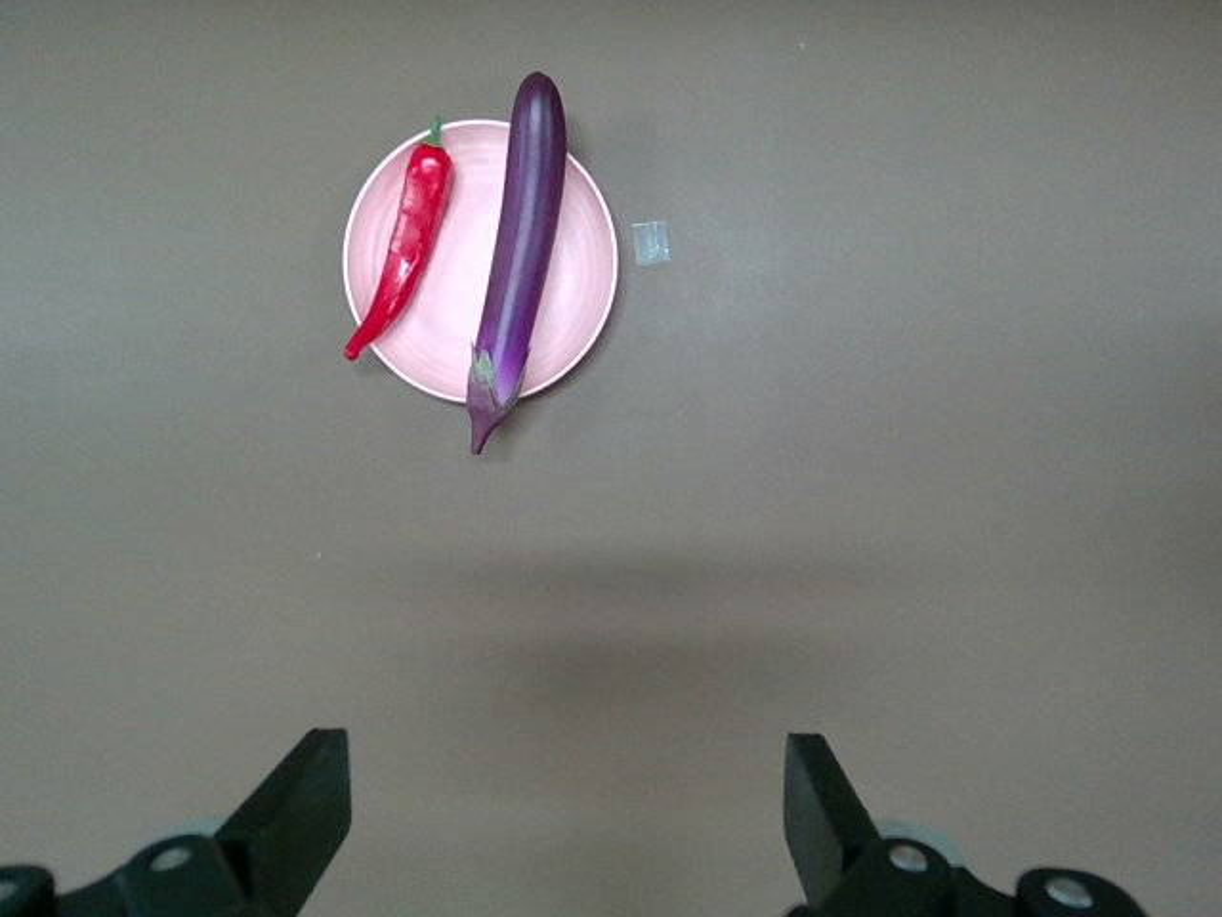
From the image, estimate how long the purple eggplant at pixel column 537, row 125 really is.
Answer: Roughly 9.2in.
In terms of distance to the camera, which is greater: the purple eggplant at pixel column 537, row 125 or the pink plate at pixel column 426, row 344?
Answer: The pink plate.
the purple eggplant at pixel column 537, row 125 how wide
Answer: Roughly 1.4in.
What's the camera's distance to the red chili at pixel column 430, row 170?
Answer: Roughly 20.2in.
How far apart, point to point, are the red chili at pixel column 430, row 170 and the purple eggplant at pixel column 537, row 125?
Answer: Roughly 3.5in.
